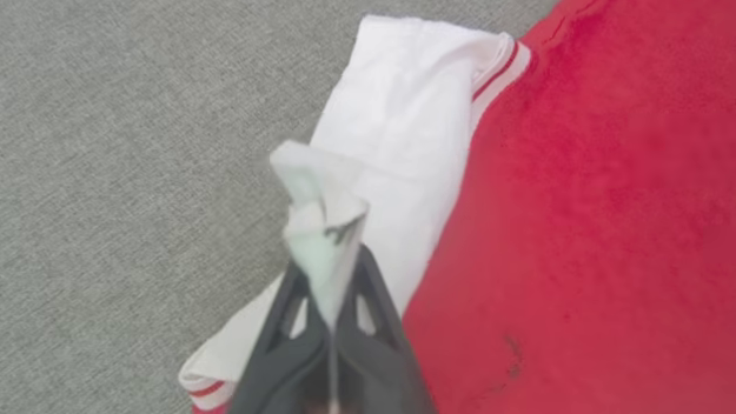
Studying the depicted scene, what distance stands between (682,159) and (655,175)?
14 millimetres

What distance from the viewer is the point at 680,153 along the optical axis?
224mm

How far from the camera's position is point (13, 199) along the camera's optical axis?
21.6 centimetres

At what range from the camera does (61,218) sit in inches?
8.38

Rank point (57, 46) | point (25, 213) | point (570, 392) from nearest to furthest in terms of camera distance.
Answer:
point (570, 392) → point (25, 213) → point (57, 46)

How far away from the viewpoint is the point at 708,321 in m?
0.20

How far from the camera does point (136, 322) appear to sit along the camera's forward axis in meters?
0.20

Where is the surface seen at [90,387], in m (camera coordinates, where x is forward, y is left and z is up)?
(0.189, 0.092, -0.060)

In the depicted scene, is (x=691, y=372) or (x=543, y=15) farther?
(x=543, y=15)

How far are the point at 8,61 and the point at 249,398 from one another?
242mm

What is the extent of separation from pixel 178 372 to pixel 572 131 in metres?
0.17

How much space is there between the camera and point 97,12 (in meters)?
0.26

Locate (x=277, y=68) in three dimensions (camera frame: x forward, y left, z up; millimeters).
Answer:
(239, 37, 57)

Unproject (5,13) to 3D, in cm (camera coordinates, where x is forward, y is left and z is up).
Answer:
(26.1, 16.6, 8.9)

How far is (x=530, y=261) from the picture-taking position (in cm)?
20.6

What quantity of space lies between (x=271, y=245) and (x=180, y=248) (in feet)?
0.11

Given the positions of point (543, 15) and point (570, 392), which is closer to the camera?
point (570, 392)

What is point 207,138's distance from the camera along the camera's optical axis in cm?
22.5

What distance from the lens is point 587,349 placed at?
0.19 meters

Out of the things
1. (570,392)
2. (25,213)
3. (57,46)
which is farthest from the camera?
(57,46)

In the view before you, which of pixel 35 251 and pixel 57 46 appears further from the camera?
pixel 57 46

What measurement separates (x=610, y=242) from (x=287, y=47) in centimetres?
14.9

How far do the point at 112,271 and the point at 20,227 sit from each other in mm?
42
